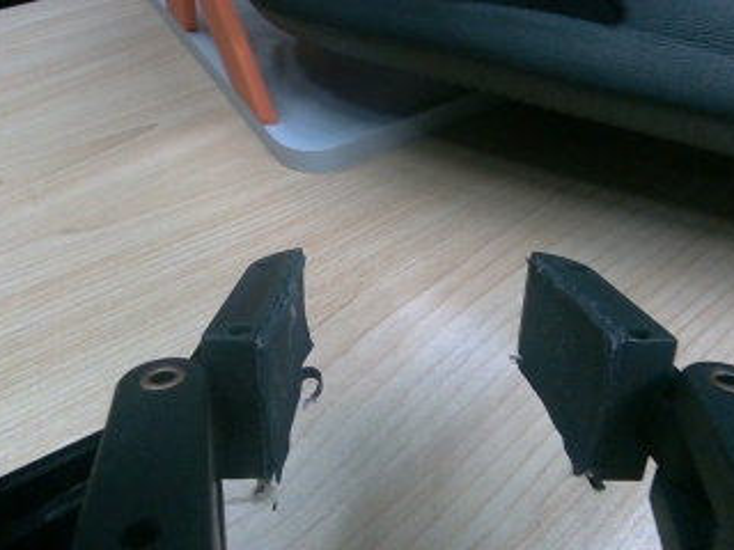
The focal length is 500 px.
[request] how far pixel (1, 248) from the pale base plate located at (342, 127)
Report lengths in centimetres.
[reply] About 14.7 centimetres apart.
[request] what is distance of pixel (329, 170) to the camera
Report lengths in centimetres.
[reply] 21.6 centimetres.
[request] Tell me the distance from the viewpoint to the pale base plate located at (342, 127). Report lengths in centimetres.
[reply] Close to 22.3 centimetres.
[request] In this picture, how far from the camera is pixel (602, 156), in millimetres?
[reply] Pixel (602, 156) sits about 221 millimetres away.
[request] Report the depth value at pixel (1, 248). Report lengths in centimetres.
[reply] I'd estimate 19.3 centimetres.
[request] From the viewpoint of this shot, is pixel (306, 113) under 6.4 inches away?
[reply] no
